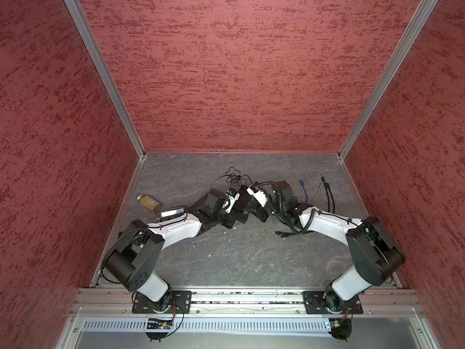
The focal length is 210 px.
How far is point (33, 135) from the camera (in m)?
0.592
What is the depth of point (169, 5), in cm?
72.5
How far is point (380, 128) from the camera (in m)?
0.977
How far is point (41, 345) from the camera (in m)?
0.621
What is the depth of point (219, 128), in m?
1.136
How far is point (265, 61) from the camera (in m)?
0.869
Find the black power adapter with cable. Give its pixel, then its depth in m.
(233, 175), 1.131 m
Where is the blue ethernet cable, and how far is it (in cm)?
(300, 180), 111.4 cm
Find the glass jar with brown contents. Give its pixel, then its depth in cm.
(147, 202), 96.4 cm
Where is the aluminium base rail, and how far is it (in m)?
(205, 303), 0.765 m
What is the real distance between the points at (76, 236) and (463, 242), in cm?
124.6
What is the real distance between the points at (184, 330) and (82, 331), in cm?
34.1
